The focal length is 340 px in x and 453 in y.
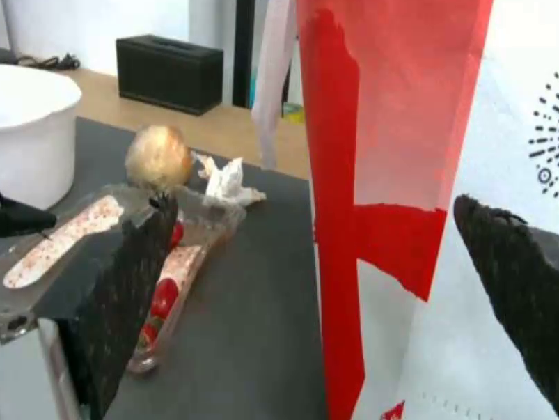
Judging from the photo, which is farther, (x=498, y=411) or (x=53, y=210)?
(x=53, y=210)

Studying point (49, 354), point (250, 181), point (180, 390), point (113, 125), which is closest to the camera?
point (49, 354)

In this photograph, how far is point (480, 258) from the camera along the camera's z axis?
0.108 meters

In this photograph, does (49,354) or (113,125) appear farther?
(113,125)

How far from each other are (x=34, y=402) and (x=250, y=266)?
0.327m

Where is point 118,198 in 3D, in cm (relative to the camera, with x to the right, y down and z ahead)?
(-20.5, -1.1, 44.0)

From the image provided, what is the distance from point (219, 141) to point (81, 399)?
0.602 meters

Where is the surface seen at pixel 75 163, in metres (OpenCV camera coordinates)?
(-0.303, -0.052, 0.513)

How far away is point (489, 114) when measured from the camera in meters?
0.130

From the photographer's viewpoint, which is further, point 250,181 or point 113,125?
point 113,125

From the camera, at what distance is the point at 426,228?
0.147m

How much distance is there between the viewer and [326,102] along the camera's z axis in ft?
0.604

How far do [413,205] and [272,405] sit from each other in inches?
7.13

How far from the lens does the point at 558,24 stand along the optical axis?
4.71 inches

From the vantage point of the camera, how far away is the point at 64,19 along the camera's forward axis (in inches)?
35.81

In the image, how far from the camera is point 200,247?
372mm

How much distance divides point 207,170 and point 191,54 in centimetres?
34.6

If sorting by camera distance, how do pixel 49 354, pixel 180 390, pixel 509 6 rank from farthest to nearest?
pixel 180 390 → pixel 509 6 → pixel 49 354

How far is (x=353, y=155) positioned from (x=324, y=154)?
0.024 meters

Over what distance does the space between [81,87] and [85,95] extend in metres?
0.064

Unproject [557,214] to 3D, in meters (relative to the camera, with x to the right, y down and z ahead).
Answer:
(0.110, 0.001, 0.130)

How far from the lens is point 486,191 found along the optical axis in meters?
0.135

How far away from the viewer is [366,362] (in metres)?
0.181
